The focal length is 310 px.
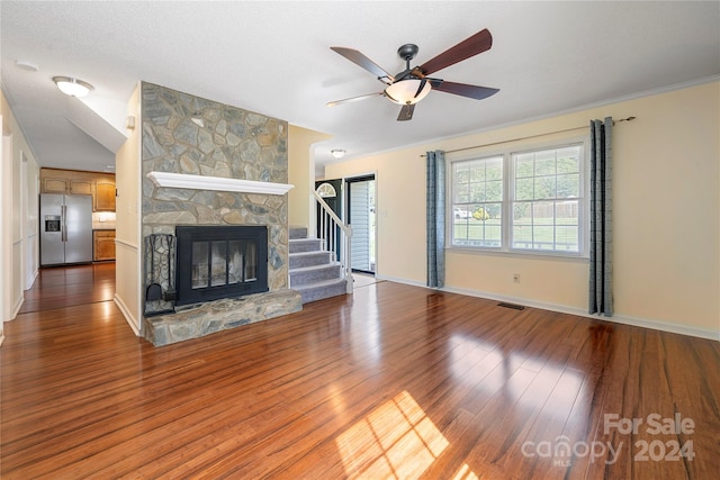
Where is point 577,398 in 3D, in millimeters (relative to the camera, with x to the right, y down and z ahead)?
(1482, 1080, 2123)

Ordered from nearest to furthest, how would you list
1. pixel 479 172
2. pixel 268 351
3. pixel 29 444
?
pixel 29 444, pixel 268 351, pixel 479 172

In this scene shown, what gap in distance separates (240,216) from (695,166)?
5.07m

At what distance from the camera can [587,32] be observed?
237 centimetres

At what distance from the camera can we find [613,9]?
212 cm

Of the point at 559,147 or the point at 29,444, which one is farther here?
the point at 559,147

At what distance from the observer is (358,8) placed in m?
2.10

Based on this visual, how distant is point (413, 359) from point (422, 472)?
1.24 meters

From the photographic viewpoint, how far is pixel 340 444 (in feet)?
5.49

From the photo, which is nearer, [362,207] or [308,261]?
[308,261]

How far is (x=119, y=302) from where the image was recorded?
4266mm

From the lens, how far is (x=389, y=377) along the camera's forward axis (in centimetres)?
241

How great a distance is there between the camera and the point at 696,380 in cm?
236

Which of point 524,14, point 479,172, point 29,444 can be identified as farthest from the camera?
point 479,172

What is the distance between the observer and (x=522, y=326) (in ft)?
11.8

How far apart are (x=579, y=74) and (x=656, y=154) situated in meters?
1.38

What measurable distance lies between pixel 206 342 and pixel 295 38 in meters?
2.85

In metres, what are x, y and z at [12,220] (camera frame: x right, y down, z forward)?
(-4.20, -0.23, 3.77)

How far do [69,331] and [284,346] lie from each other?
242 centimetres

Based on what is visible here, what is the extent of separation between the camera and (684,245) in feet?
10.9

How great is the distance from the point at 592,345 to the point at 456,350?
1368mm

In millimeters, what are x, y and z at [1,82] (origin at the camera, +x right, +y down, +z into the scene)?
(-3607, -1585, 3139)
